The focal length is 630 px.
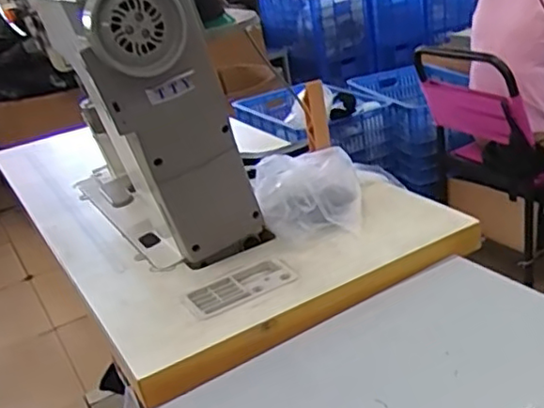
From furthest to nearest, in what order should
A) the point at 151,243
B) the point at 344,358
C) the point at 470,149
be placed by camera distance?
1. the point at 470,149
2. the point at 151,243
3. the point at 344,358

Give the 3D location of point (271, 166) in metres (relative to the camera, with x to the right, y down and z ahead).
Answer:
(0.000, -0.060, 1.052)

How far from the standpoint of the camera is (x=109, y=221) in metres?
1.18

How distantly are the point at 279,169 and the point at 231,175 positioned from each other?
0.416ft

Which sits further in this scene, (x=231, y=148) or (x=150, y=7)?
(x=231, y=148)

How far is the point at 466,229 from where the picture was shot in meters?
0.93

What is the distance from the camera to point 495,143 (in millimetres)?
1810

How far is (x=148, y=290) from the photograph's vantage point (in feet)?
3.07

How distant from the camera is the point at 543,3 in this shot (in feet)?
5.74

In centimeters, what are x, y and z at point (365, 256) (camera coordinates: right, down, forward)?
(13.5, 7.5, 88.7)

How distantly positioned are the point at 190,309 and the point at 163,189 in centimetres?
17.5

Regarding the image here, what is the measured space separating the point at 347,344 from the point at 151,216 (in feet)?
1.66

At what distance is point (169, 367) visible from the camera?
75.4 centimetres

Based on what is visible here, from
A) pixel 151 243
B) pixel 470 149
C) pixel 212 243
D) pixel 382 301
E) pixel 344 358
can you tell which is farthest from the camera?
pixel 470 149

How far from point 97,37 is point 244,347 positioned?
1.366 ft

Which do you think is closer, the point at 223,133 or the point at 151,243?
the point at 223,133

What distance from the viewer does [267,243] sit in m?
0.99

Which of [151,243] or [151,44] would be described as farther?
[151,243]

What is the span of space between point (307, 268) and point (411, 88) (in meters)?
2.06

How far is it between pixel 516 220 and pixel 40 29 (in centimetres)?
136.6

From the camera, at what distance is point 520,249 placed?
72.30 inches

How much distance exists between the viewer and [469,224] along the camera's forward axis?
0.93 m

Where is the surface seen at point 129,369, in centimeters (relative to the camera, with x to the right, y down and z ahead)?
(-16.9, 19.9, 75.9)
